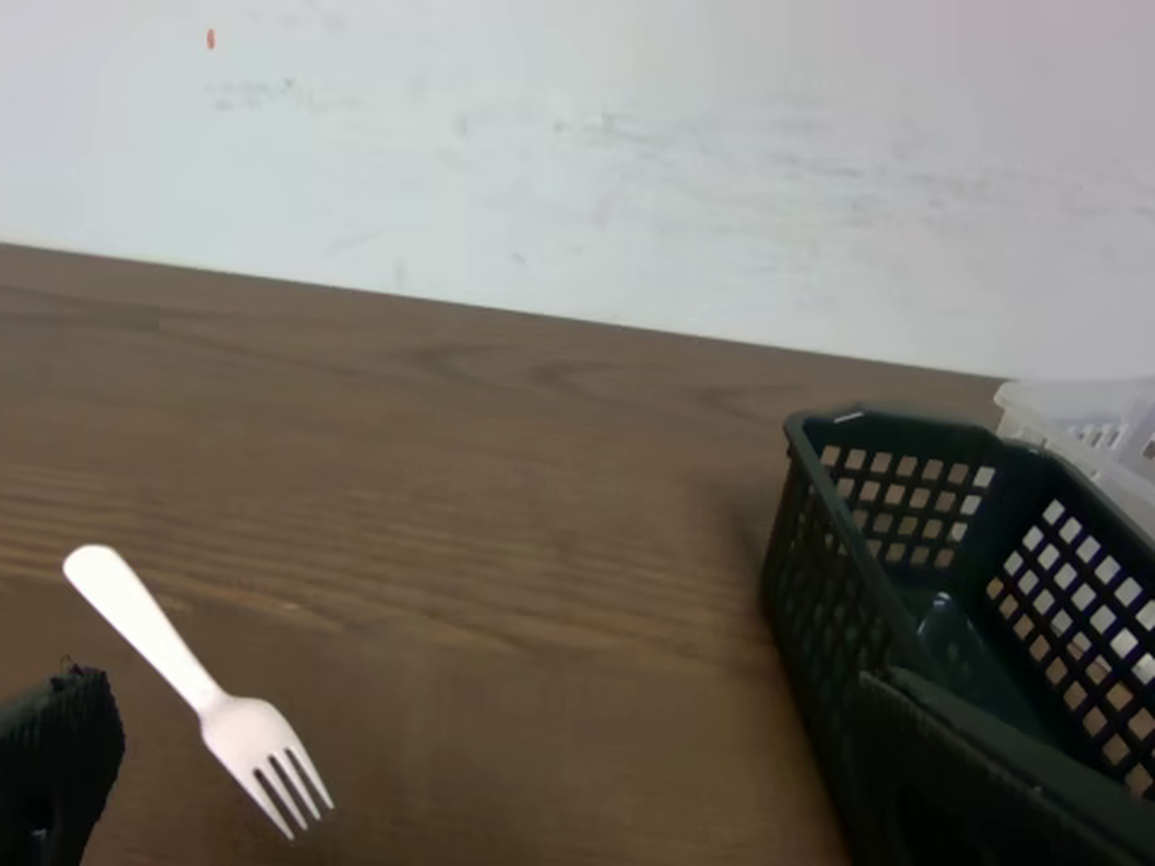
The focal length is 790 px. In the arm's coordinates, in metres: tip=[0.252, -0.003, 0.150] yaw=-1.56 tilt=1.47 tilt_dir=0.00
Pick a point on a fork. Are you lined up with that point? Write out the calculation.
Fork: at (244, 730)
Where the gripper would land, going straight down: below the picture
Error right in the picture ≈ -0.058 m
Error up in the picture ≈ 0.113 m
Picture right, in the arm's axes = (cos(yaw), sin(yaw)) = (cos(-1.56), sin(-1.56)) = (0.011, -1.000)
Picture up, in the arm's axes = (-sin(yaw), cos(yaw)) = (1.000, 0.011)
Move = error right × picture right + error up × picture up = -0.058 × (0.011, -1.000) + 0.113 × (1.000, 0.011) = (0.112, 0.059) m
New position = tip + move = (0.252, -0.003) + (0.112, 0.059) = (0.364, 0.056) m
Distance to move = √(0.112² + 0.059²) = 0.127 m
Lined up (within 0.02 m)? 0.127 ≥ 0.02, so no
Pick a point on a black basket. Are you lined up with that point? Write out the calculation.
Black basket: at (961, 568)
Where the gripper would land, going straight down: below the picture
Error right in the picture ≈ 0.253 m
Error up in the picture ≈ 0.216 m
Picture right, in the arm's axes = (cos(yaw), sin(yaw)) = (cos(-1.56), sin(-1.56)) = (0.011, -1.000)
Picture up, in the arm's axes = (-sin(yaw), cos(yaw)) = (1.000, 0.011)
Move = error right × picture right + error up × picture up = 0.253 × (0.011, -1.000) + 0.216 × (1.000, 0.011) = (0.219, -0.251) m
New position = tip + move = (0.252, -0.003) + (0.219, -0.251) = (0.471, -0.254) m
Distance to move = √(0.219² + (-0.251)²) = 0.333 m
Lined up (within 0.02 m)? 0.333 ≥ 0.02, so no
